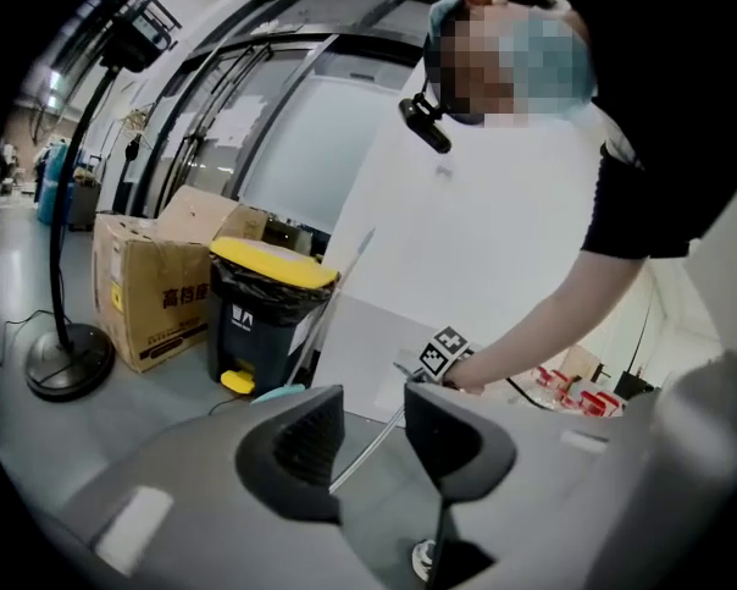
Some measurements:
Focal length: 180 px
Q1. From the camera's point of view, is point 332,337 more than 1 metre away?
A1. No

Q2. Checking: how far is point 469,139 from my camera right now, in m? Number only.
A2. 0.713

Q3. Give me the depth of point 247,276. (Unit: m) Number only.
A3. 0.461

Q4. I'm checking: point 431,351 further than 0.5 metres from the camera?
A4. No

